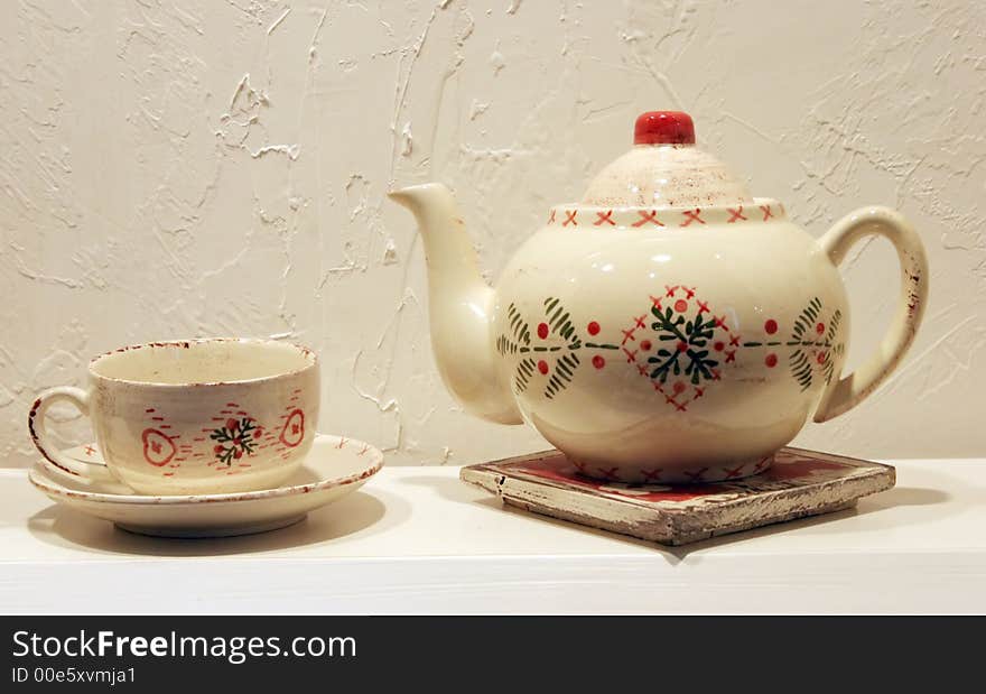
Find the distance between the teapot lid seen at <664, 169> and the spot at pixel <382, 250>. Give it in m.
Approx. 0.209 meters.
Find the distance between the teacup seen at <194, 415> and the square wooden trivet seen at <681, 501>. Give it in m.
Approx. 0.209 meters.
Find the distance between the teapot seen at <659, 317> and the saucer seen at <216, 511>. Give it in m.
Approx. 0.204 meters.
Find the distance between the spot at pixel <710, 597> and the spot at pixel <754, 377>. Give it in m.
Approx. 0.095 meters.
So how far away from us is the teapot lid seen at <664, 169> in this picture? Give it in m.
Approx. 0.819 meters.
